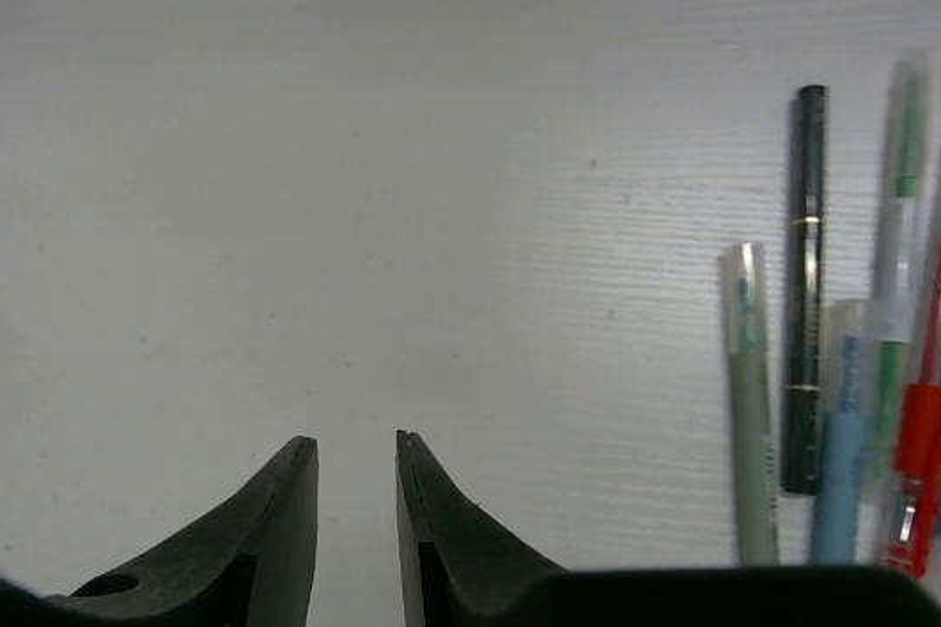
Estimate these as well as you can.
<question>Going by the picture, should the green pen at x=899, y=234 be shifted right or left to make it less off-centre?</question>
<answer>Left</answer>
<question>Viewing this image upside down (turned, not mirrored), which side of the grey-green pen at x=741, y=264 is the green pen at x=899, y=234 on, left or right?</question>
<answer>Left</answer>
